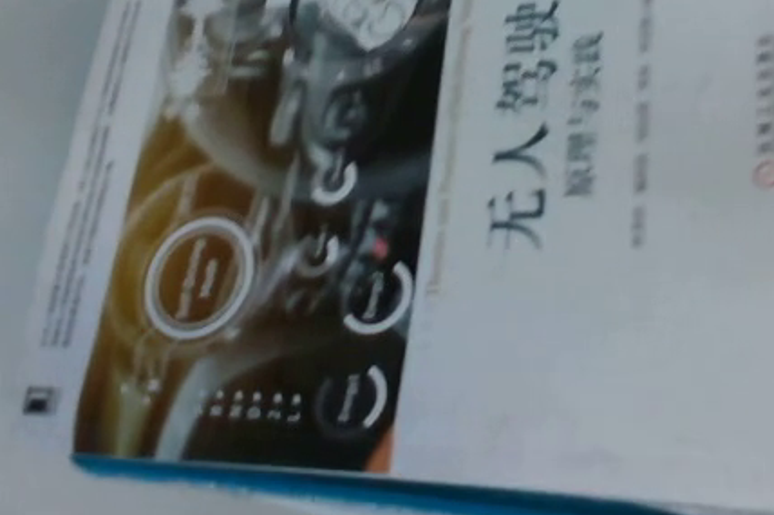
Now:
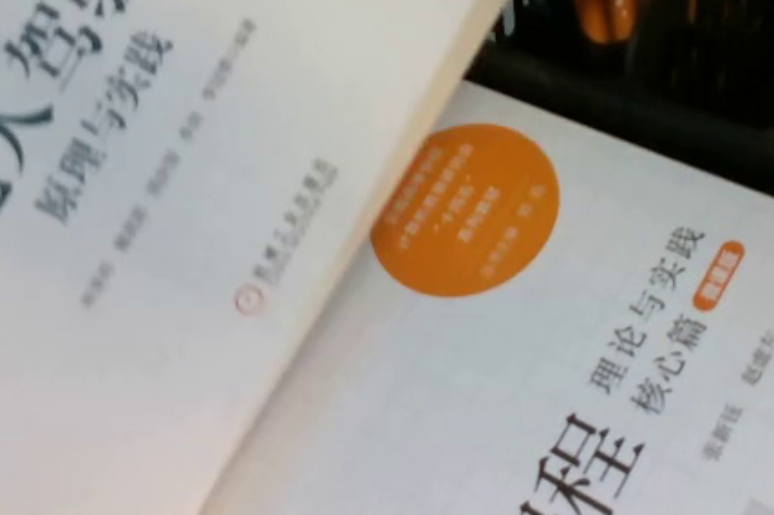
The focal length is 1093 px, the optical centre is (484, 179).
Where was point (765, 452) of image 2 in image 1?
[618, 0]
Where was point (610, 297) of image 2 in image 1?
out of view
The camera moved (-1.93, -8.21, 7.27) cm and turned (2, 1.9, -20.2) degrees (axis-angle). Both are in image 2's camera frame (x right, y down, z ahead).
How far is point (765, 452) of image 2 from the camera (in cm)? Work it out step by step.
In image 1: (618, 0)
Lens distortion: small
Without the rotation = (618, 0) rotated by (-2, -1.9, 20.2) degrees = (628, 89)
Disparity in y = 89 − 452 = -363 px
Pixels from centre = 89 − 179 = -90 px
Depth = (focal length × move down − pixels from centre × move ahead) / disparity = (1093 × (-8.21) − (-90) × 7.27) / (-363) = (-8973.53 − (-654.3)) / (-363) = -8319.23 / (-363) = 22.9 cm
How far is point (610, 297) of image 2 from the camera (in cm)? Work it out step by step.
In image 1: out of view, so can't triangulate
Depth by eye ≈ 25.7 cm
